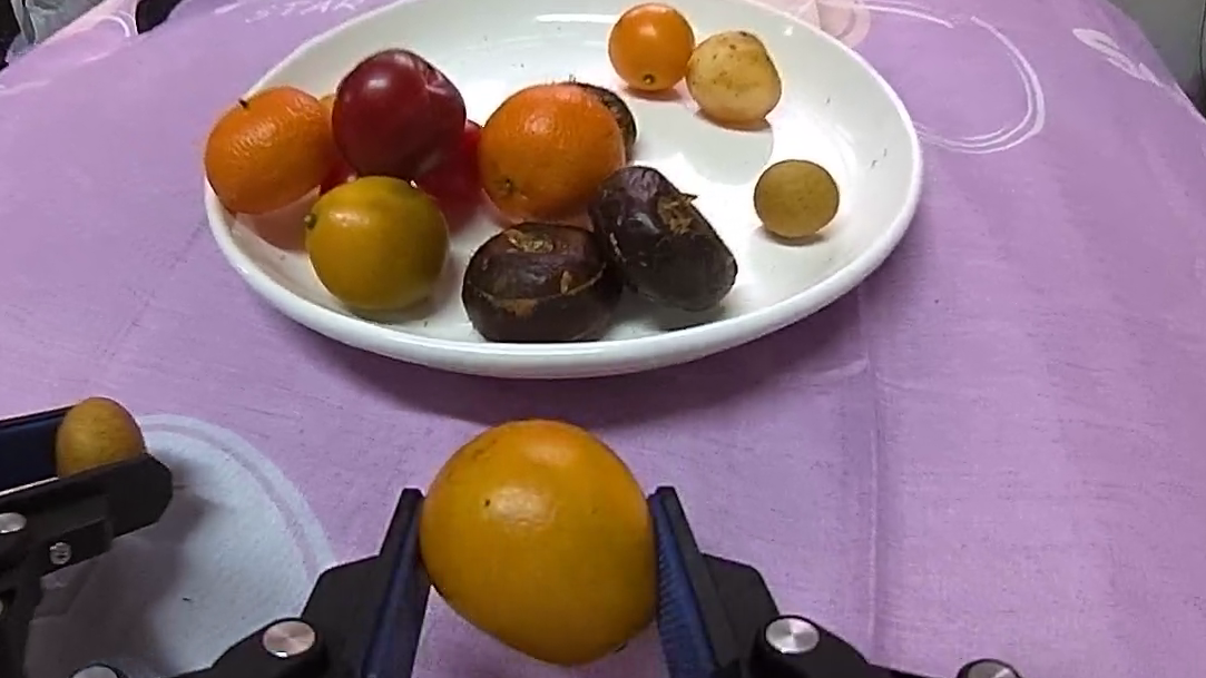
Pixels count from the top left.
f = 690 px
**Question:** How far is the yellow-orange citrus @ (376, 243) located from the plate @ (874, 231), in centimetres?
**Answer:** Roughly 13.8 cm.

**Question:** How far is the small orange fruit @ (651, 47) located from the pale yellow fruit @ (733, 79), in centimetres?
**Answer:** Roughly 3.9 cm.

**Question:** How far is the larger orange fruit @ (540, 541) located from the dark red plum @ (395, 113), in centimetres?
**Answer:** Roughly 13.0 cm.

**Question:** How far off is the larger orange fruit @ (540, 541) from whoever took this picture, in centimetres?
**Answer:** Somewhere near 9.9 cm.

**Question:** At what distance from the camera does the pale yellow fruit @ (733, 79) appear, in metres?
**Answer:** Its depth is about 0.242 m.

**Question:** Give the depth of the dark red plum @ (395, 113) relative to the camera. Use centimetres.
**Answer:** 18.1 cm from the camera.

